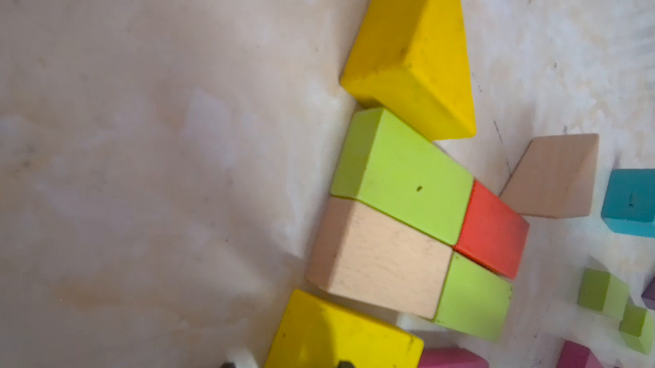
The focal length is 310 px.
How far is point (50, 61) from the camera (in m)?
0.068
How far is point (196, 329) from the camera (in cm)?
9.1
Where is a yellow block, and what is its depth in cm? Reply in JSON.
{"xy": [323, 333], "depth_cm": 9.7}
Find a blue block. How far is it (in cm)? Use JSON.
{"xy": [632, 212], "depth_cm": 24.2}
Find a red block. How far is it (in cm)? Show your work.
Position in the image: (493, 237)
Edges: (484, 266), (503, 202)
Size in the image = √((503 − 484)² + (266 − 202)²) = 67 px
True size ≈ 3.0 cm
Distance from the camera = focal length × true size / size in the image = 310 × 3.0 / 67 = 13.9 cm
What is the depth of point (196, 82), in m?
0.084
